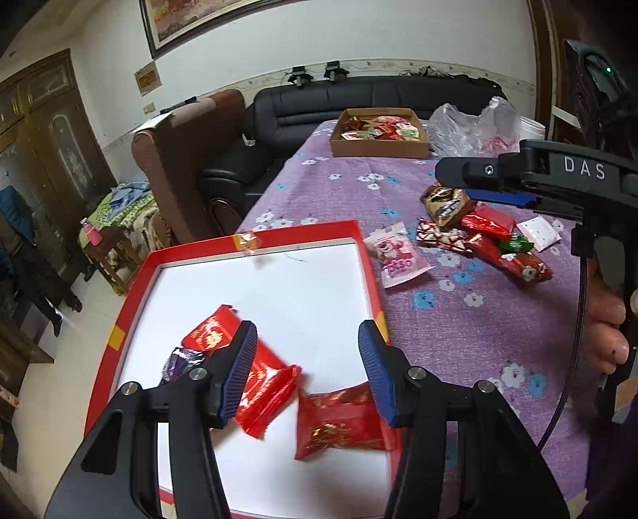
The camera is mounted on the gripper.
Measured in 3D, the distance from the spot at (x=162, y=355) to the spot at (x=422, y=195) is 35.7 cm.
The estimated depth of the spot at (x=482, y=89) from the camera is 95.0 cm.
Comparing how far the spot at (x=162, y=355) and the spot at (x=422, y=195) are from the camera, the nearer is the spot at (x=162, y=355).
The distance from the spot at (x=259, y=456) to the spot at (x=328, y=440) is 5.0 cm.
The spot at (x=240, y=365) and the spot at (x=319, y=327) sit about 11.0 cm from each other.
